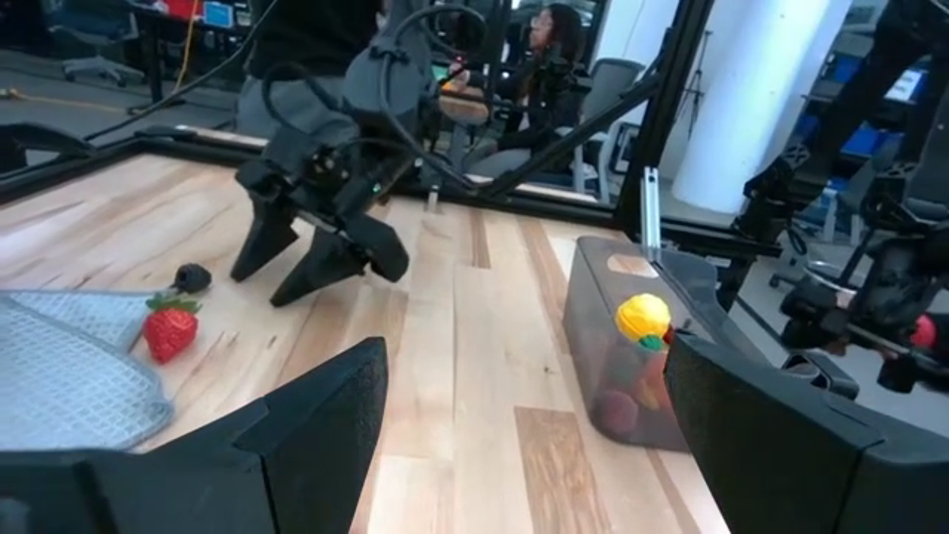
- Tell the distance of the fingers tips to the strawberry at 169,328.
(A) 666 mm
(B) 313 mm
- (B) 313 mm
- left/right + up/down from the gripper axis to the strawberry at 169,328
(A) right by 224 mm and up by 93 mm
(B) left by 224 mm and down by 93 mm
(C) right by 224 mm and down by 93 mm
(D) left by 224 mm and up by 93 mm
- (B) left by 224 mm and down by 93 mm
